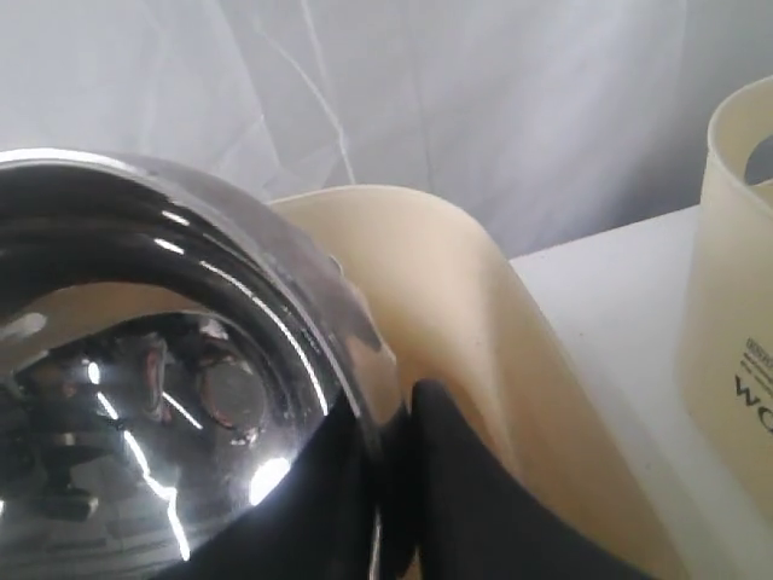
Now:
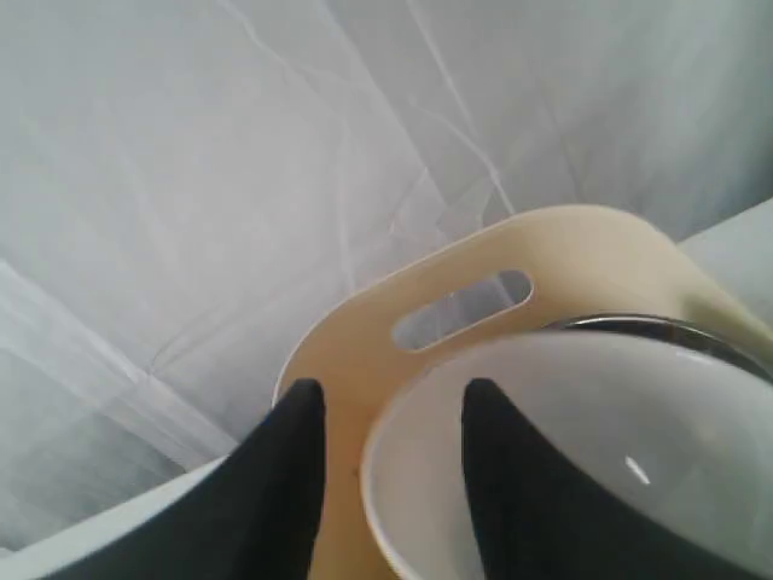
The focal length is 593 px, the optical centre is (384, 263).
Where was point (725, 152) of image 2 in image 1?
[577, 177]
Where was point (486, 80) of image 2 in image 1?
[349, 28]
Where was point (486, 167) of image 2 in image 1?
[334, 132]
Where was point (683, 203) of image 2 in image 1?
[528, 220]
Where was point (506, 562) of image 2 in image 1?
on the gripper
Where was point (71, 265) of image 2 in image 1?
out of view
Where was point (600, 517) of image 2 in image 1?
on the gripper
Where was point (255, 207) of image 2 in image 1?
[27, 110]
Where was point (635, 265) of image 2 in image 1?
[461, 273]
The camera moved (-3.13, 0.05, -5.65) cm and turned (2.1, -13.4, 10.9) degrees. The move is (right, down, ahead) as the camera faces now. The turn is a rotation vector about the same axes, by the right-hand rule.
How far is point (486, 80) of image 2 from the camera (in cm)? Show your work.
In image 1: (349, 28)
Lens distortion: small
With the camera's turn undone = (349, 28) rotated by (-2.1, 13.4, -10.9) degrees = (446, 49)
Disparity in x = 446 - 486 = -40 px
Pixels from centre = 446 - 384 = 62 px
Depth = (focal length * move right - pixels from centre * move ahead) / disparity = (593 * (-3.13) - 62 * (-5.65)) / (-40) = (-1856.09 - (-350.3)) / (-40) = -1505.79 / (-40) = 37.6 cm
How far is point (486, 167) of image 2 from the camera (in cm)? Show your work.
In image 1: (334, 132)
Lens distortion: small
With the camera's turn undone = (334, 132) rotated by (-2.1, 13.4, -10.9) degrees = (451, 153)
Disparity in x = 451 - 486 = -35 px
Pixels from centre = 451 - 384 = 67 px
Depth = (focal length * move right - pixels from centre * move ahead) / disparity = (593 * (-3.13) - 67 * (-5.65)) / (-35) = (-1856.09 - (-378.55)) / (-35) = -1477.54 / (-35) = 42.2 cm
